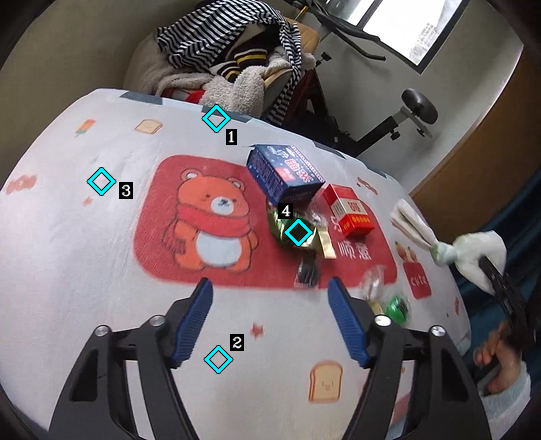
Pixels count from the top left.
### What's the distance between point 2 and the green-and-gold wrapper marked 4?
14.3 cm.

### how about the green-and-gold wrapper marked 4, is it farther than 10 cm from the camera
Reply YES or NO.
YES.

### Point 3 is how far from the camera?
17.9 cm.

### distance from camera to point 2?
14.0 cm.

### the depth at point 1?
35.3 cm.

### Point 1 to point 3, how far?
24.9 cm.

